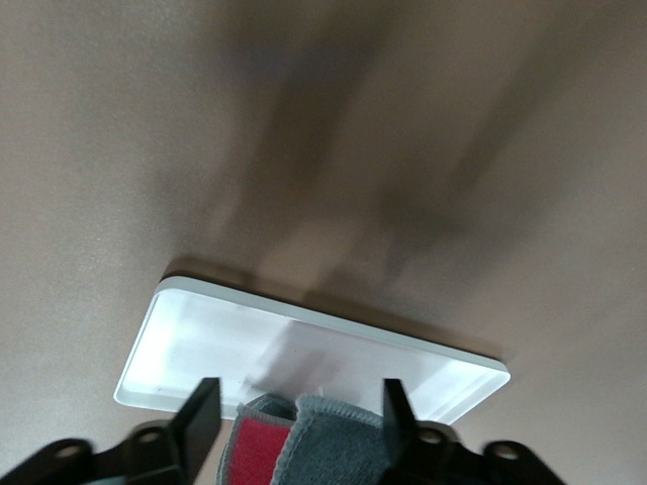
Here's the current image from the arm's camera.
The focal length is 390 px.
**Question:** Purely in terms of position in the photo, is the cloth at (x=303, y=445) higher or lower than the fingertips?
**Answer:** lower

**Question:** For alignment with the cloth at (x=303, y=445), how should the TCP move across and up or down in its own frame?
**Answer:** right by 2 mm / down by 10 mm

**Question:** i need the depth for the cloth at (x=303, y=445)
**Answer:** about 145 mm

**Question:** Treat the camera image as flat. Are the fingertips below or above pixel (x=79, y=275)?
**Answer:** below

